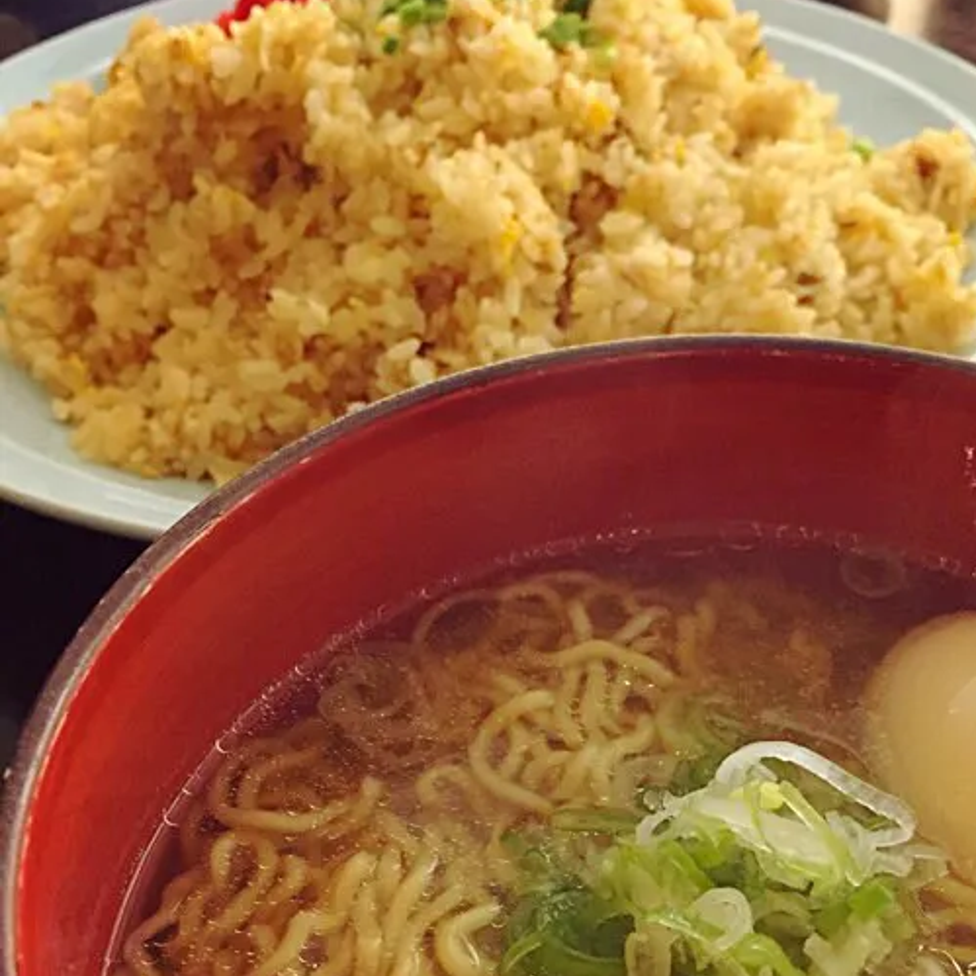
The depth of the chopped green onion @ 736,926 is 309 mm.
